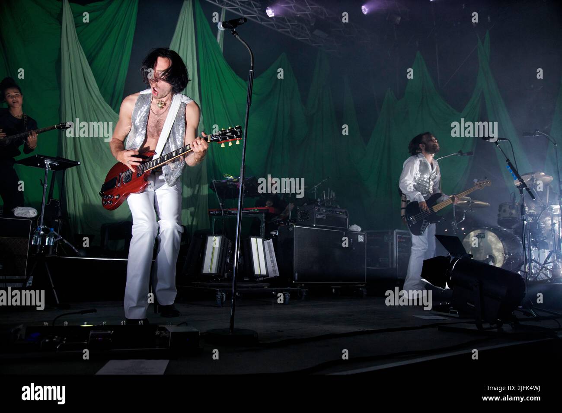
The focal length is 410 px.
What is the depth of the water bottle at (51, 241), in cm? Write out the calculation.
Edges: (49, 228), (51, 255)
Physical size across the view: about 25.0 cm
Size in pixels = sqrt((51 - 49)^2 + (255 - 228)^2) = 27 px
Depth = focal length * physical size / size in pixels = 410 * 25.0 / 27 = 379.6 cm
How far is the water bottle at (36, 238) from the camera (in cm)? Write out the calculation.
Edges: (38, 226), (36, 253)
Physical size across the view: about 24.5 cm
Size in pixels = sqrt((38 - 36)^2 + (253 - 226)^2) = 27 px
Depth = focal length * physical size / size in pixels = 410 * 24.5 / 27 = 372.0 cm
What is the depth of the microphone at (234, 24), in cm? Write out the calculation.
Edges: (217, 26), (246, 21)
Physical size across the view: about 14.7 cm
Size in pixels = sqrt((246 - 217)^2 + (26 - 21)^2) = 29 px
Depth = focal length * physical size / size in pixels = 410 * 14.7 / 29 = 207.8 cm
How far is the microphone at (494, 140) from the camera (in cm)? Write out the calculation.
Edges: (481, 138), (509, 140)
Physical size across the view: about 28.0 cm
Size in pixels = sqrt((509 - 481)^2 + (140 - 138)^2) = 28 px
Depth = focal length * physical size / size in pixels = 410 * 28.0 / 28 = 410.0 cm
